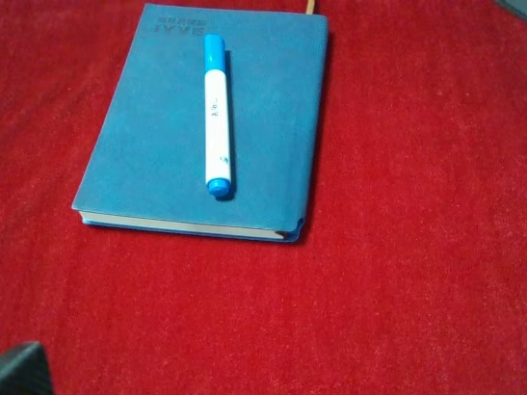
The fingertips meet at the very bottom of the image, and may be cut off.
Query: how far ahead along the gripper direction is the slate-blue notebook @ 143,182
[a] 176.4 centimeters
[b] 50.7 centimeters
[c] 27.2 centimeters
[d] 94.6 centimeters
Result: c
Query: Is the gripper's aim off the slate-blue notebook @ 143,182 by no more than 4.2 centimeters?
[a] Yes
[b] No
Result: b
